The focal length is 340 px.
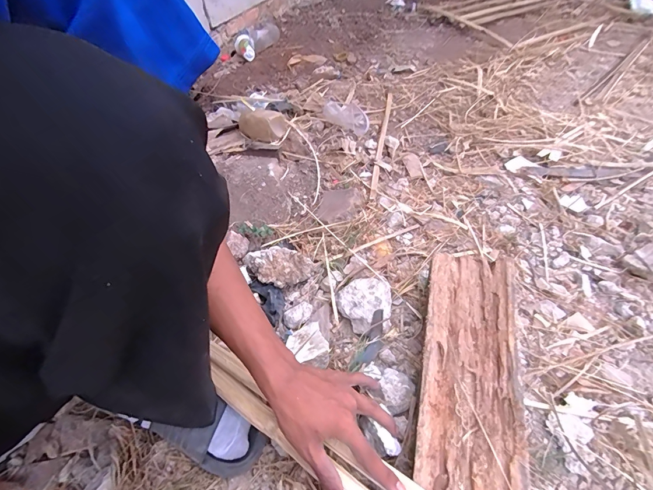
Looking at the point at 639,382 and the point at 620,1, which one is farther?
the point at 620,1

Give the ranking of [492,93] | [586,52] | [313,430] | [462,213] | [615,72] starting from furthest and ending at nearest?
1. [586,52]
2. [615,72]
3. [492,93]
4. [462,213]
5. [313,430]

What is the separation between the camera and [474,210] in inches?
26.54

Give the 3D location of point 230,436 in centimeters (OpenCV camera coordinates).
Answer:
(-11.5, 22.9, 40.7)

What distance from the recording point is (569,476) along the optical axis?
0.39m

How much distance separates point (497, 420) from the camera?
37.6cm

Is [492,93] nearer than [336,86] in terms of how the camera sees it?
Yes

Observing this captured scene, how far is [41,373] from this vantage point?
8.36 inches

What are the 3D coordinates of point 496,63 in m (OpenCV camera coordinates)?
(0.536, -0.571, 1.076)

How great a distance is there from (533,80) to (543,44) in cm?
30.4

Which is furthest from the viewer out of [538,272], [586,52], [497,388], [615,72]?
[586,52]

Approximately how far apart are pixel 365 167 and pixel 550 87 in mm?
725

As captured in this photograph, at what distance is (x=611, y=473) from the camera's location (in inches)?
15.27

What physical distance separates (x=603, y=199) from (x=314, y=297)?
60.4cm

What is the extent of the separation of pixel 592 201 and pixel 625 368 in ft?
1.13

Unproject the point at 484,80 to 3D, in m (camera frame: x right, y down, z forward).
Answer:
(0.475, -0.494, 1.022)

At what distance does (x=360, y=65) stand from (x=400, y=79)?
0.18m

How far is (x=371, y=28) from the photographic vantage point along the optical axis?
1465 millimetres

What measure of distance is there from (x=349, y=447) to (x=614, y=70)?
136.8cm

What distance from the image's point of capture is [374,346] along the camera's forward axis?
492 millimetres

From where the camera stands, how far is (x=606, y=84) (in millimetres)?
981

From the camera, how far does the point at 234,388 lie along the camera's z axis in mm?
421
